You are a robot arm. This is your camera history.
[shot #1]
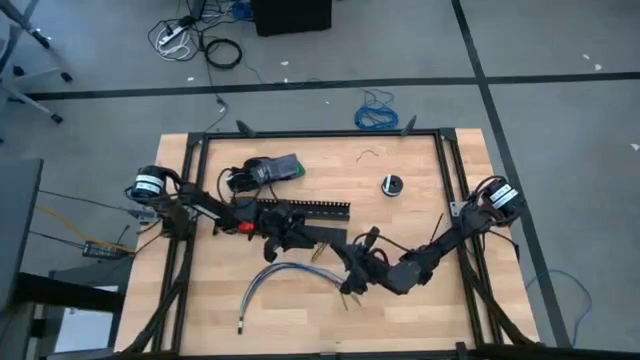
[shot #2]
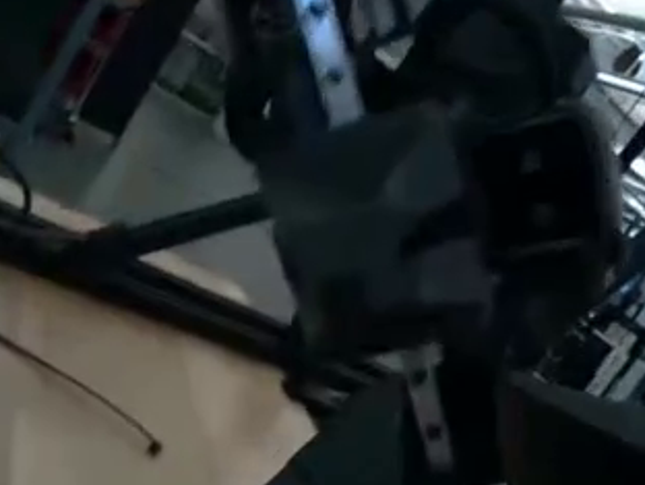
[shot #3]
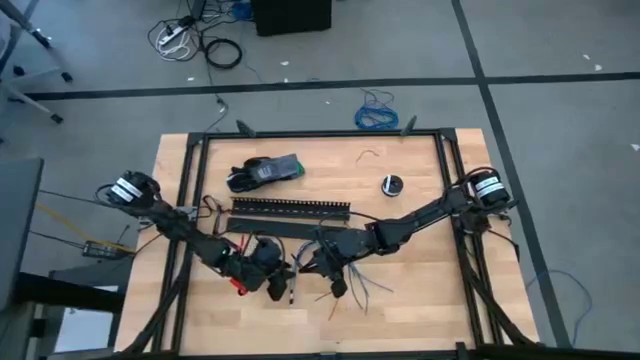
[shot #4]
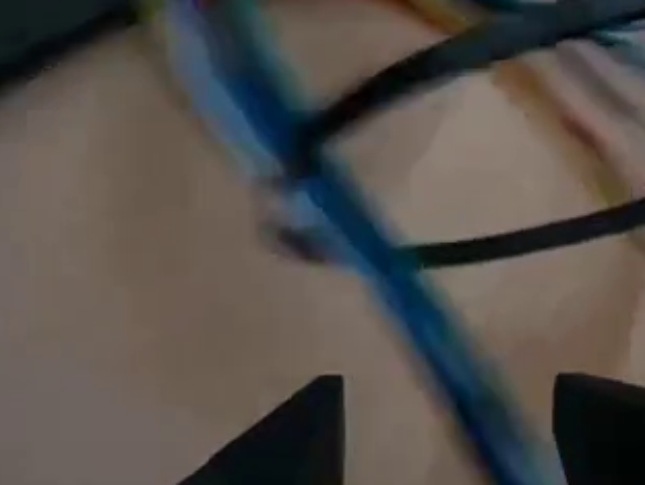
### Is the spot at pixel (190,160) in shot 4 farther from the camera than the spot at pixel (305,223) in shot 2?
no

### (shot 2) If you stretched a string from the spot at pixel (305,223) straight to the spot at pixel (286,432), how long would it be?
366 mm

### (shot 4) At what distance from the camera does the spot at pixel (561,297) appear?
195 mm

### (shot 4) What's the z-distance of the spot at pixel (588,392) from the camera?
89 mm

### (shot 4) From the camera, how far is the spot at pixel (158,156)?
165 mm

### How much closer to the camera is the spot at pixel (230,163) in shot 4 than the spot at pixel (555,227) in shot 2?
62 mm

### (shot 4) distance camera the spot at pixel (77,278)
144 mm

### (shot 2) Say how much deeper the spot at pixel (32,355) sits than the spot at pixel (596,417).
362 mm

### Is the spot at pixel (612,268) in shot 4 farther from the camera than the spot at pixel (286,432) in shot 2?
no

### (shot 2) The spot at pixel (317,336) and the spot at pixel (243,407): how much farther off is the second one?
322 mm

